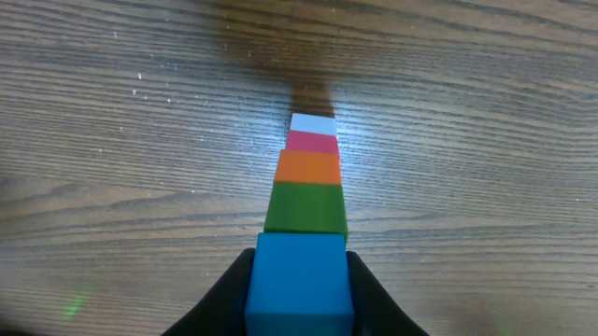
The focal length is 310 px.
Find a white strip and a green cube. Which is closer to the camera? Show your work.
White strip: at (314, 124), depth ≈ 17.0 cm
Green cube: at (306, 209), depth ≈ 10.0 cm
Depths: 10.0 < 17.0
Closer to the camera: green cube
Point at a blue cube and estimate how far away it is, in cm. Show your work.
Location: (300, 303)
Edge pixels: (250, 284), (348, 284)
Span in pixels = 348 - 250 = 98 px
Physical span ≈ 2.4 cm
Distance from the camera = focal length × physical span / span in pixels = 310 × 2.4 / 98 = 7.6 cm
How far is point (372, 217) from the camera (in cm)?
21.7
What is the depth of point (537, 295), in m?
0.25
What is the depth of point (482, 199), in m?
0.21
